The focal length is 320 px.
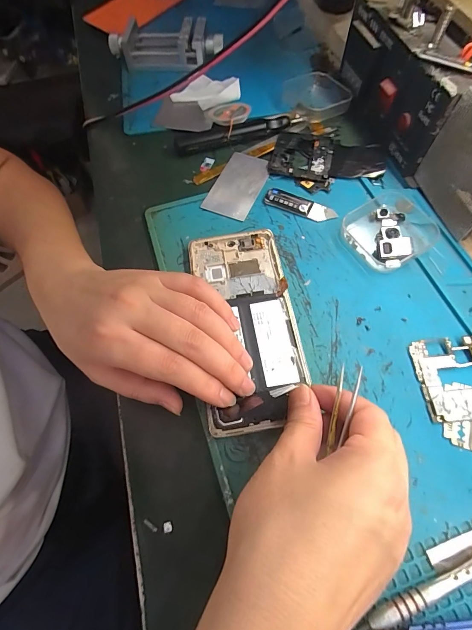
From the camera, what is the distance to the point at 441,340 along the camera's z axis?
0.239m

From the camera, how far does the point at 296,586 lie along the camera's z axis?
0.116m

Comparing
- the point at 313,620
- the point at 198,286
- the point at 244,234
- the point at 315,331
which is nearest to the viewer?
the point at 313,620

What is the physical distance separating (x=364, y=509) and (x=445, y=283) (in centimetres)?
20.2

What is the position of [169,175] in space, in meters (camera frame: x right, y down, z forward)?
(-0.069, -0.144, 0.331)

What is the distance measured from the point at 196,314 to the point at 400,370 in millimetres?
152

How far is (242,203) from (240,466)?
22.3cm

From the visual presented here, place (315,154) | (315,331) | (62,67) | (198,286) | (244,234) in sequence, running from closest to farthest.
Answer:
(198,286) → (315,331) → (244,234) → (315,154) → (62,67)

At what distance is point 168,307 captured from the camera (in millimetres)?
207

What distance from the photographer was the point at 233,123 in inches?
13.00

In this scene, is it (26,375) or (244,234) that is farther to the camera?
(26,375)

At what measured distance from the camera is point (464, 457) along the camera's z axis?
0.681 feet

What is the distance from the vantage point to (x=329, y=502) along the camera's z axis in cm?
13.1

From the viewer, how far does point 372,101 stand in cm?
31.2

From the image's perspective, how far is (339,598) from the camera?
0.121 meters

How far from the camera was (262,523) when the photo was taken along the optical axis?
132 mm

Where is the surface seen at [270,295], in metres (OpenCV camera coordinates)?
(0.027, -0.015, 0.256)

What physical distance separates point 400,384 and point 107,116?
16.05 inches

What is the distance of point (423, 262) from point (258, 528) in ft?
0.778

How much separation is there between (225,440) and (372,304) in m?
0.154

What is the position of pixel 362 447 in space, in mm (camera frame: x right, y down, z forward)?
(60, 63, 153)

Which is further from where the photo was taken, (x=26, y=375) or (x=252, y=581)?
(x=26, y=375)
